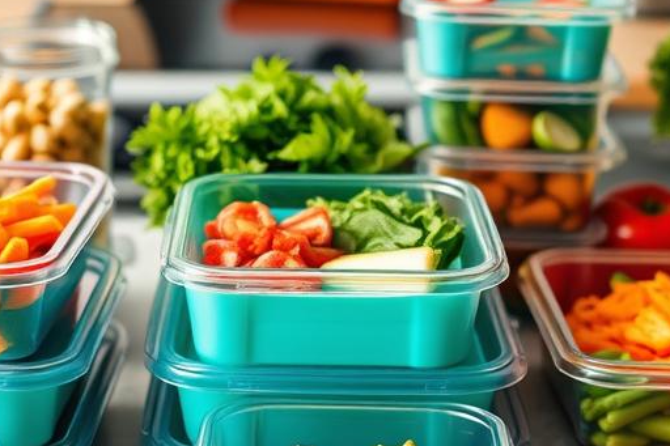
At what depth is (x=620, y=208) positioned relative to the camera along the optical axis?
1.69 m

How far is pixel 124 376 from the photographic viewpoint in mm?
1473

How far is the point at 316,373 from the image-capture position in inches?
46.2

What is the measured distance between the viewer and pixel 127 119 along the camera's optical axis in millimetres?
2572

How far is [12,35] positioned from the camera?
5.43ft

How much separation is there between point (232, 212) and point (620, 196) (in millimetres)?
616

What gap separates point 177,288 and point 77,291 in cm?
10

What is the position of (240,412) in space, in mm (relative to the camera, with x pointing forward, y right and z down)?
(1145, -72, 143)

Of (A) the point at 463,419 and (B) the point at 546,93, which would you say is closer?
(A) the point at 463,419

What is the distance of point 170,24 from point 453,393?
1860 mm

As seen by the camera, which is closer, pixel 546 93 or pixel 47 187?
pixel 47 187

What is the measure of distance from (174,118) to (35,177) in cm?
15

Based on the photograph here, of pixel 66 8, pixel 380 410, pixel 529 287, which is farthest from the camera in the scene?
pixel 66 8

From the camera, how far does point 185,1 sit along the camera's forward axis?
310cm

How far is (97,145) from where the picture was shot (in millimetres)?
1588

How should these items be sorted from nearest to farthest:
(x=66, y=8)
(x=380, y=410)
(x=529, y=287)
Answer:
(x=380, y=410), (x=529, y=287), (x=66, y=8)

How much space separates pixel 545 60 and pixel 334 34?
1.34m

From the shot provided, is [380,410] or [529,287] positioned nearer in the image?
[380,410]

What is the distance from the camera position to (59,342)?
1198 millimetres

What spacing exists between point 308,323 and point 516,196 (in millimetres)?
513

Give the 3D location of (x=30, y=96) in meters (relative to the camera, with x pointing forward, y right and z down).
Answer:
(1.56, -0.31, -0.13)

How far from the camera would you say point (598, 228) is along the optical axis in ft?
5.45

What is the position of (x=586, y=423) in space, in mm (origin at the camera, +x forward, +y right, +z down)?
(1303, 212, 169)
